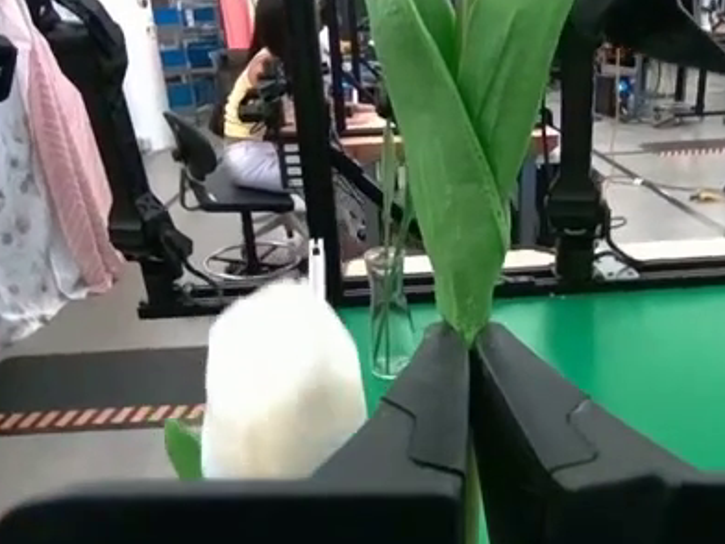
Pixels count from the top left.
[request] Which one is less deep in the scene, point column 2, row 350 or point column 500, row 226? Answer in a sentence.
[reply] Of point column 2, row 350 and point column 500, row 226, the camera is closer to point column 500, row 226.
[request] From where this photo was taken, how far away is point column 147, row 333? Measure in metres. Answer in a sentence.
[reply] The distance from the camera to point column 147, row 333 is 3.11 m.
[request] distance from point column 500, row 226 to point column 147, row 333? Measure in metres. Answer in a sentence.
[reply] Point column 500, row 226 and point column 147, row 333 sit about 3.21 m from each other.
[request] Which would the camera see as farther away: point column 250, row 285 or point column 65, row 245? Answer in a sentence.
[reply] In terms of distance to the camera, between point column 250, row 285 and point column 65, row 245 the larger belongs to point column 65, row 245.
